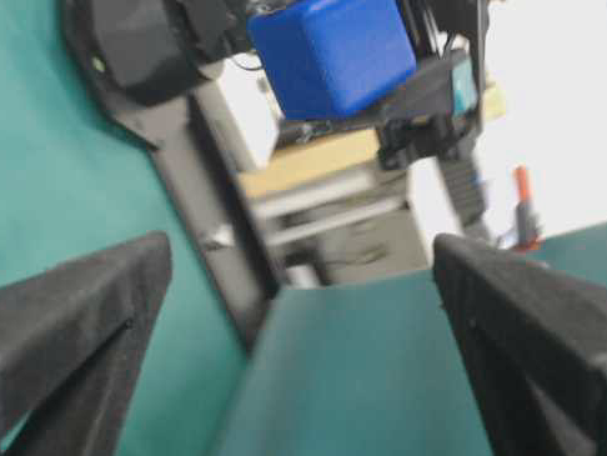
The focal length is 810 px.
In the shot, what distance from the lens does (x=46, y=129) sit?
0.595m

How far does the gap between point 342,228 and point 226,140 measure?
1.011 metres

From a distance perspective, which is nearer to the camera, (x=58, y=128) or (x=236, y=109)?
(x=58, y=128)

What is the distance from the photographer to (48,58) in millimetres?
615

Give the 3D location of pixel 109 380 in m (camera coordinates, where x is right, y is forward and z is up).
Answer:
(-0.031, 0.129, -0.024)

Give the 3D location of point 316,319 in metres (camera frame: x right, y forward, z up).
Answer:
(0.014, 0.837, -0.094)

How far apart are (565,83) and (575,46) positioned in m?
0.117

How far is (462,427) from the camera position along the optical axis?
623 mm

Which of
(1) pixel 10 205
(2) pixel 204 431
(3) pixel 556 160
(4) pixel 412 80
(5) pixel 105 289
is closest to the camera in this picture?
(5) pixel 105 289

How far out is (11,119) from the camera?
559 mm

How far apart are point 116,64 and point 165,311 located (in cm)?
21.0

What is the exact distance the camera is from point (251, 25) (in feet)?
0.900

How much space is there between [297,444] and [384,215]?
4.309ft

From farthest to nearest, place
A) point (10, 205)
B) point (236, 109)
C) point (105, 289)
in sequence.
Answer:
1. point (236, 109)
2. point (10, 205)
3. point (105, 289)

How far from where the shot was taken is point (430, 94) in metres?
0.322

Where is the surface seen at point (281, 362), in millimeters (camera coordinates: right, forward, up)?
(-21, 789, -131)

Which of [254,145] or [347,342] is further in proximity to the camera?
[254,145]

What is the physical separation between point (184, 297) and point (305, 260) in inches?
49.53

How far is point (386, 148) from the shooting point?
37.5 cm

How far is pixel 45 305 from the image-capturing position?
0.109 meters

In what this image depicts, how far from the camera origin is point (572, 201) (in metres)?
2.737

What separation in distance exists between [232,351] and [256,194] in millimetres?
1014

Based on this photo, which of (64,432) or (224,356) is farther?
(224,356)
